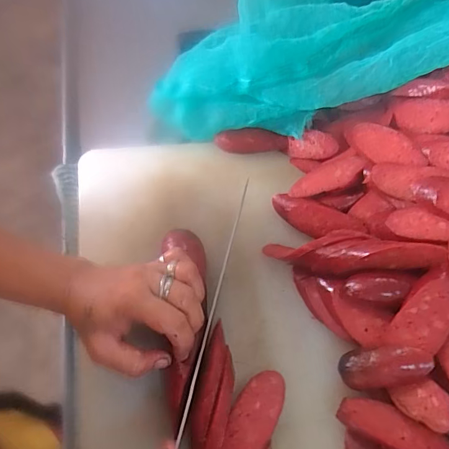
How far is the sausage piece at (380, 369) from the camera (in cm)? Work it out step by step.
Edges: (339, 372), (434, 363)
True span ≈ 8.3 cm
Apparent span = √((434 − 339)² + (372 − 363)²) = 95 px
Focal length ≈ 410 px
Depth = focal length × true span / apparent span = 410 × 8.3 / 95 = 35.8 cm
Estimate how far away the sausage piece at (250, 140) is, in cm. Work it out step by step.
Edges: (213, 141), (287, 141)
True span ≈ 8.6 cm
Apparent span = 287 − 213 = 74 px
Depth = focal length × true span / apparent span = 410 × 8.6 / 74 = 47.6 cm
